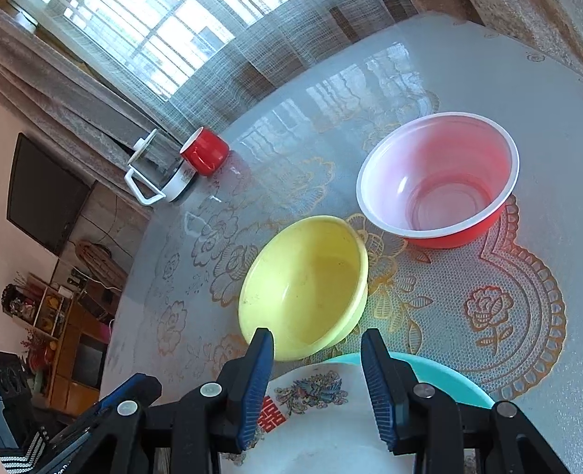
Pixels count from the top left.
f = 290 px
Q1. how far is point 513,74 from the yellow bowl at 304,292 in real life
(A) 0.093 m
(B) 0.356 m
(C) 0.182 m
A1. (B) 0.356 m

Q2. If you measured from the camera, would point 222,354 or the white plate at 323,460 be closer?
(A) the white plate at 323,460
(B) point 222,354
A2. (A) the white plate at 323,460

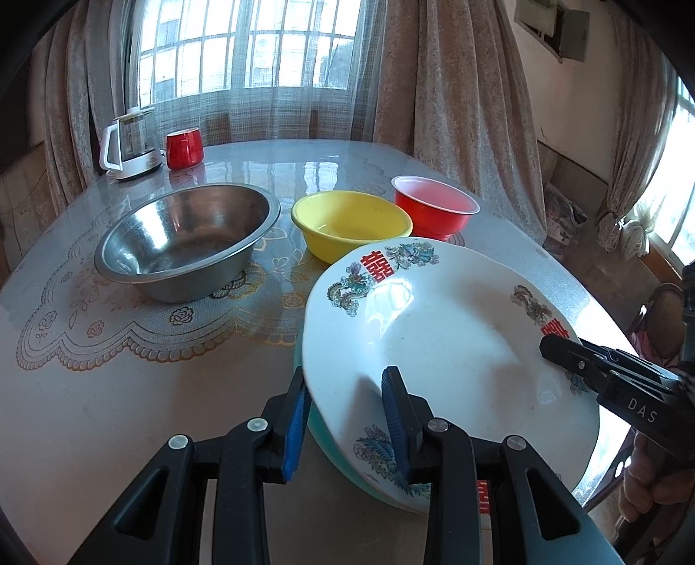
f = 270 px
Q3. how far is point 396,275 from the white plate at 443,343 in real life
(A) 0.013 m
(B) 0.027 m
(C) 0.057 m
(D) 0.006 m
A3. (C) 0.057 m

Q4. If you measured from the camera, would the white plate at 443,343 or point 246,153 be closer?
(A) point 246,153
(B) the white plate at 443,343
A4. (B) the white plate at 443,343

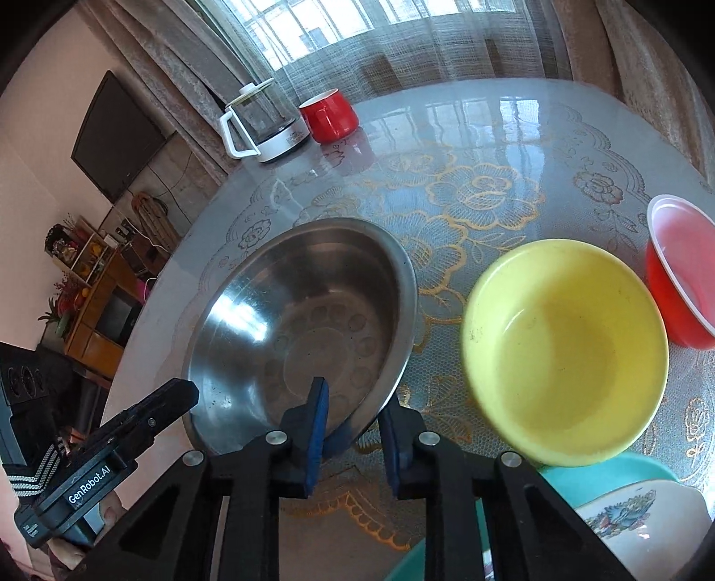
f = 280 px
Q5. how far is the yellow bowl at 565,353 from point 309,508 in real life
(A) 0.183 m
(B) 0.046 m
(C) 0.023 m
(D) 0.092 m
A5. (A) 0.183 m

Q6. If you measured from the camera, would point 455,196 or point 337,382 be closer?
(A) point 337,382
(B) point 455,196
A6. (A) point 337,382

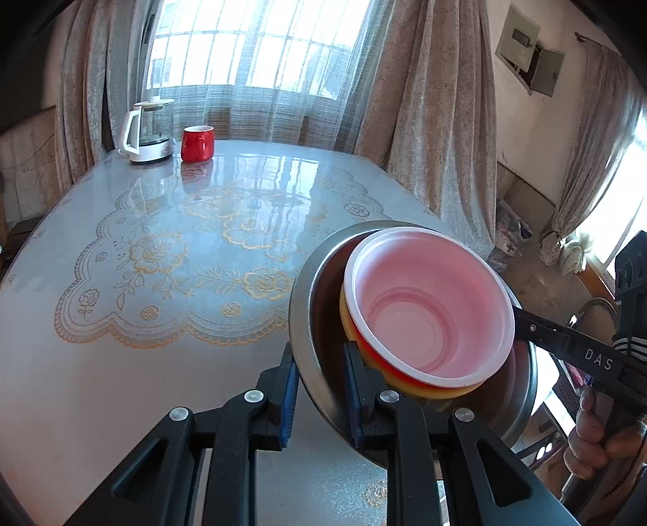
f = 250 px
Q7. how far is the table at 170,364 from point 472,224 in real life
(A) 0.478 m
(B) 0.851 m
(C) 0.268 m
(D) 1.516 m
A7. (D) 1.516 m

Q8. If you measured from the camera, would the table at 170,364 or point 472,224 be closer?
(A) the table at 170,364
(B) point 472,224
A8. (A) the table at 170,364

